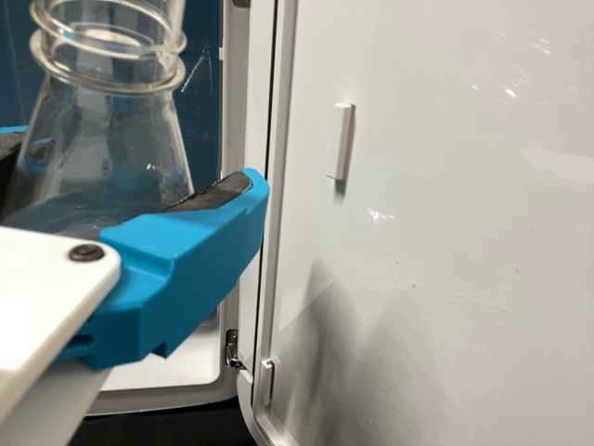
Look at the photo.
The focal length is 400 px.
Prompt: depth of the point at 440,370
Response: ~0.157 m

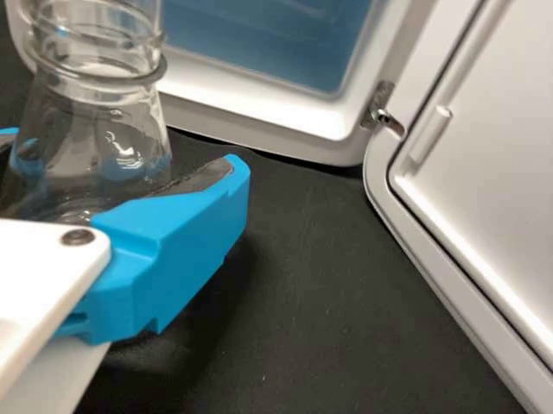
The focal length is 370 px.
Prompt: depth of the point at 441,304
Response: ~0.204 m

